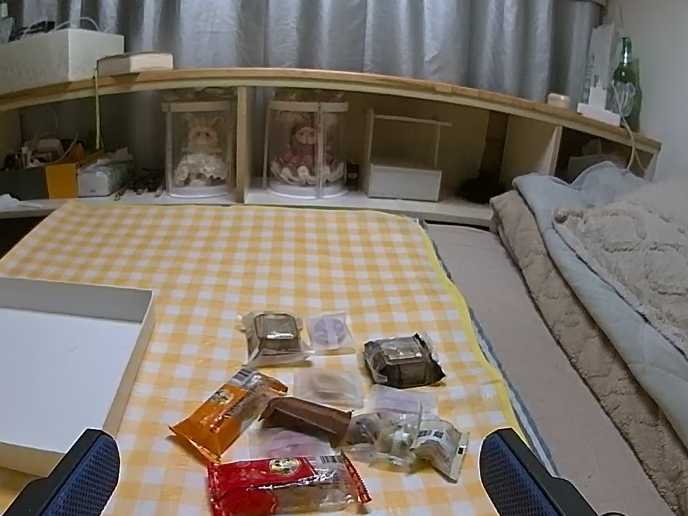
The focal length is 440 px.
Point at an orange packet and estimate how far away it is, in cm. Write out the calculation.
Position in the image: (245, 396)
Opposite edges: (213, 393), (247, 426)
Apparent span = sqrt((247 - 213)^2 + (426 - 393)^2) = 47 px
True span: about 4.9 cm
Distance from the camera = focal length * true span / apparent span = 440 * 4.9 / 47 = 45.9 cm
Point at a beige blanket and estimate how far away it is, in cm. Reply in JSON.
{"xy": [595, 357], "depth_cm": 51.8}
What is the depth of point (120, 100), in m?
1.036
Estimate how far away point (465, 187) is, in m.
1.070
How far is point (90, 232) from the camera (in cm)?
75.3
